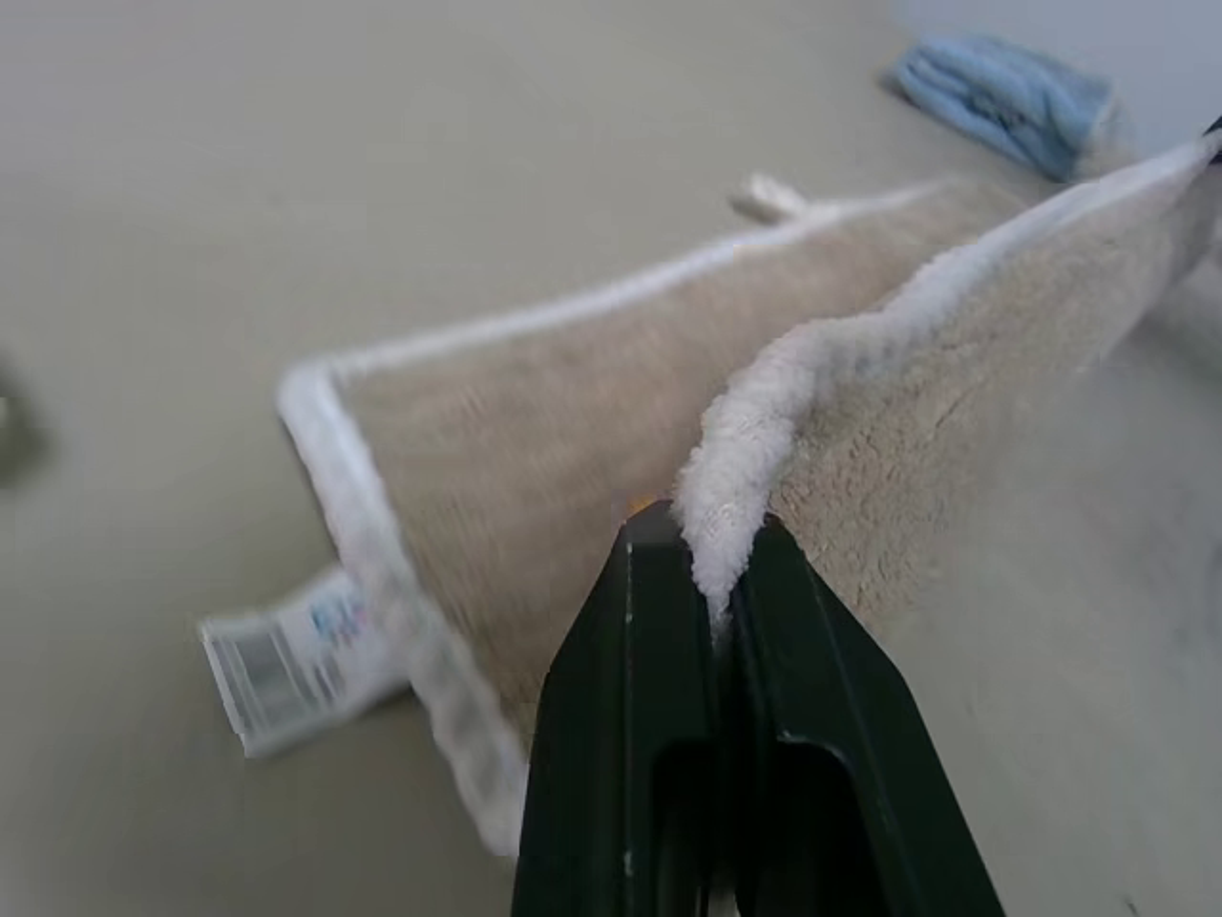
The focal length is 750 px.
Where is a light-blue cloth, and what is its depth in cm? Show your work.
Position in the image: (1012, 96)
Opposite edges: (916, 47), (1093, 136)
Span in pixels = √((1093 − 916)² + (136 − 47)²) = 198 px
Physical span ≈ 13.1 cm
Distance = focal length × physical span ÷ span in pixels = 750 × 13.1 ÷ 198 = 49.6 cm
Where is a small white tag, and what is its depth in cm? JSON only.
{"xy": [298, 667], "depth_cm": 13.5}
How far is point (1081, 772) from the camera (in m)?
0.178
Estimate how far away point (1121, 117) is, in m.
0.513
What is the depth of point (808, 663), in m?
0.064
